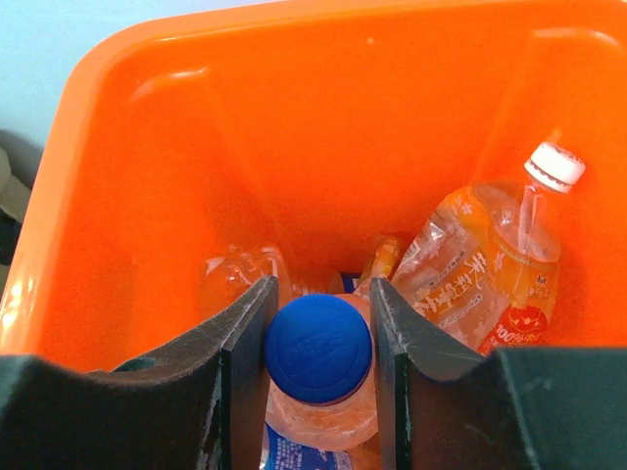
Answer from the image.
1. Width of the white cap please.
3.0 centimetres
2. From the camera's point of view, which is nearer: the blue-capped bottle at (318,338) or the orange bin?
the blue-capped bottle
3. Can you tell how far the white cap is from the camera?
25.4 centimetres
